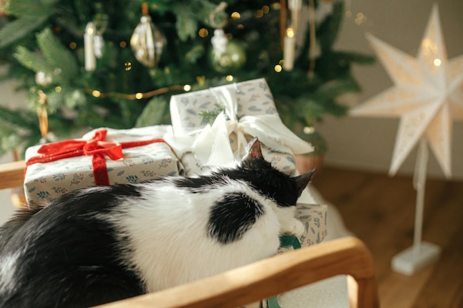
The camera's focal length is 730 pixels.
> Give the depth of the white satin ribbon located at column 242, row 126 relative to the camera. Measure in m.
1.19
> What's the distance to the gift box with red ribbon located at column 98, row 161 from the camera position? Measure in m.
1.12
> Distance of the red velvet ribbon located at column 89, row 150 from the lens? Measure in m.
1.16
